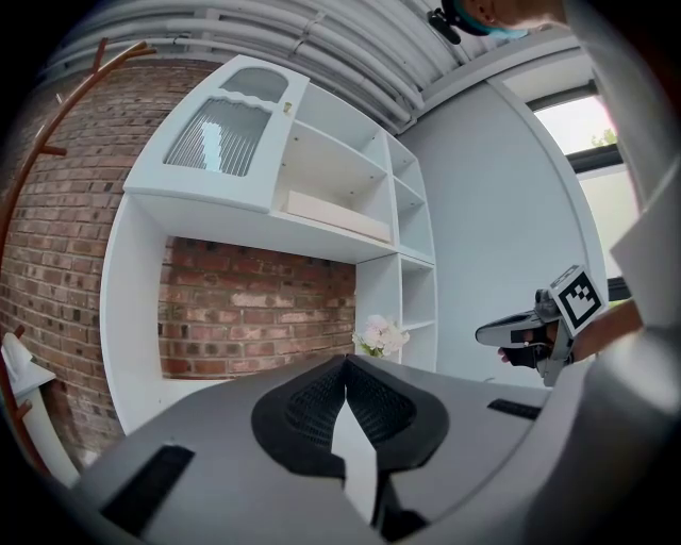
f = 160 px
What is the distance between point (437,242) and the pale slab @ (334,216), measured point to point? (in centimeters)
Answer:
91.1 cm.
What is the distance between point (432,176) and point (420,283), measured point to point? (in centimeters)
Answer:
91.5 cm.
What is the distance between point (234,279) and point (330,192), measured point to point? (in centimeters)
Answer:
53.0 cm.
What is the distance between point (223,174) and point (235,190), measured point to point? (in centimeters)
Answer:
4.3 cm.
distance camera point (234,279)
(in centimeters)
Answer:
49.1 cm.
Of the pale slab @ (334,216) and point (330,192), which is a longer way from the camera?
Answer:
Point (330,192).
